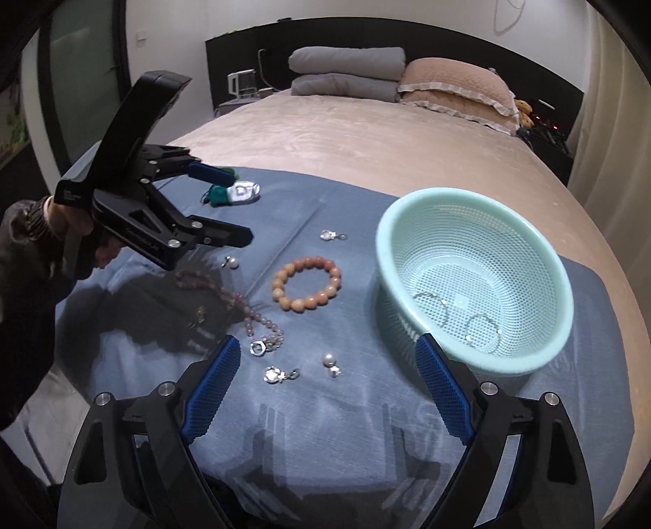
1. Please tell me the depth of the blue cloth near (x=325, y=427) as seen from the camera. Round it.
16 cm
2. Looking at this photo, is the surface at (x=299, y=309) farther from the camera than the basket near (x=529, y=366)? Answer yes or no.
yes
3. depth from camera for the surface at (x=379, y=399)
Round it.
17 cm
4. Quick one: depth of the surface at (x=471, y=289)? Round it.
24 cm
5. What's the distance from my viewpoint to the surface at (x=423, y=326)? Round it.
14 cm
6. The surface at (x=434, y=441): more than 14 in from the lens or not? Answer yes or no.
no
